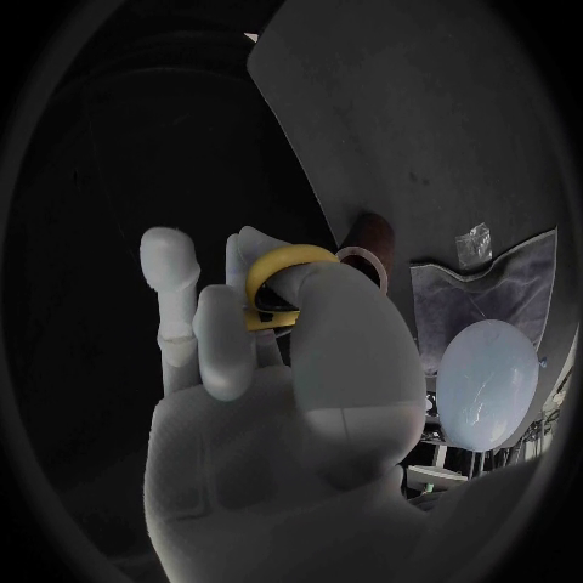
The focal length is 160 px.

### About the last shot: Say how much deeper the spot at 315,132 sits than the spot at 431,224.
Approximately 4 cm

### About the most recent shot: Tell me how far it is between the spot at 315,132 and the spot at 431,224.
Approximately 23 cm

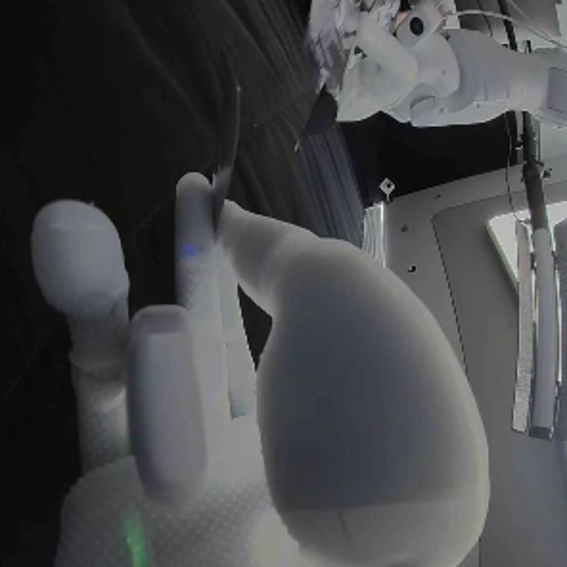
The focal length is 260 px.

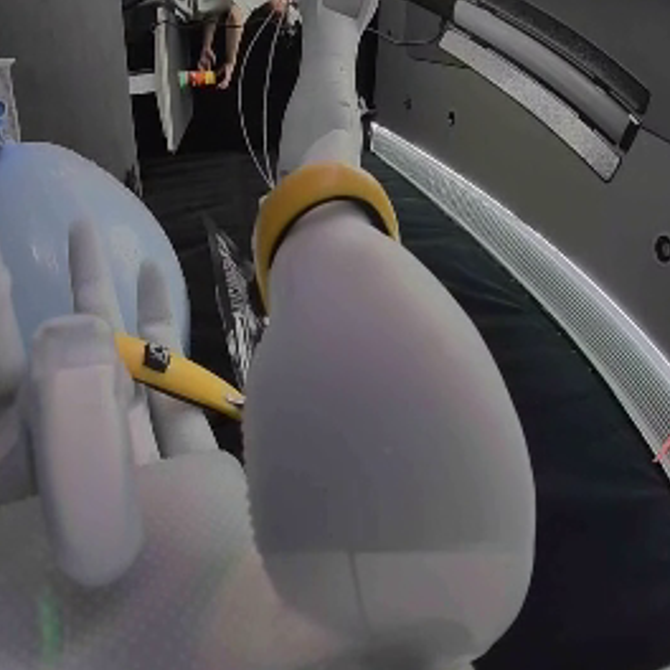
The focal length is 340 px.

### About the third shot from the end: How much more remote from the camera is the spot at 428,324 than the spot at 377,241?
Approximately 7 cm

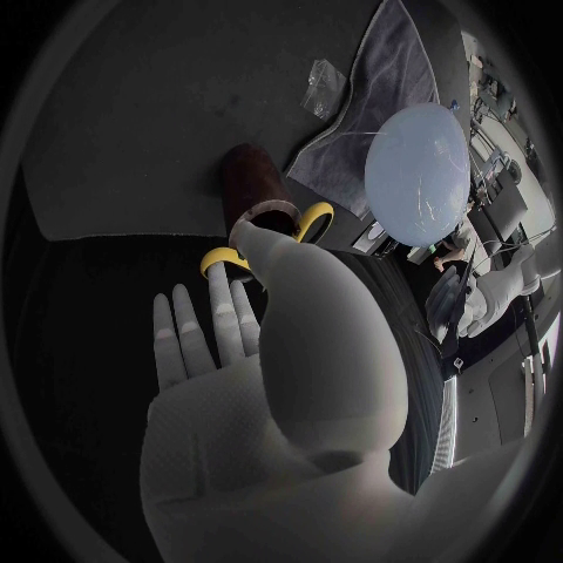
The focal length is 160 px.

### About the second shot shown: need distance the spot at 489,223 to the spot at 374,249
Approximately 107 cm

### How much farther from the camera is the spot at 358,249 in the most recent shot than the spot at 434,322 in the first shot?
30 cm

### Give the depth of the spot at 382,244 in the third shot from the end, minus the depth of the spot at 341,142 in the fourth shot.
209 cm

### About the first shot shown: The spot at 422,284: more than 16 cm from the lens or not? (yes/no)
Yes

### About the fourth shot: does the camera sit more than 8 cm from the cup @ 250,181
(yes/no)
Yes

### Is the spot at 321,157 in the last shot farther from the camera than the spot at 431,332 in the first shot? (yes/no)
No

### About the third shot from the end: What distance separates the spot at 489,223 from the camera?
Approximately 179 cm

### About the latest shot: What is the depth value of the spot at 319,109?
Approximately 17 cm

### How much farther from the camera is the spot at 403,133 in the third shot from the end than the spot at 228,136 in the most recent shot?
231 cm

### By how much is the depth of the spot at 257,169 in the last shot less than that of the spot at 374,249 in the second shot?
213 cm

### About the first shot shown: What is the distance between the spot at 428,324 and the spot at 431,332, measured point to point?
Approximately 2 cm

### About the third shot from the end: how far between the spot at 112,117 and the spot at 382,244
Approximately 226 cm

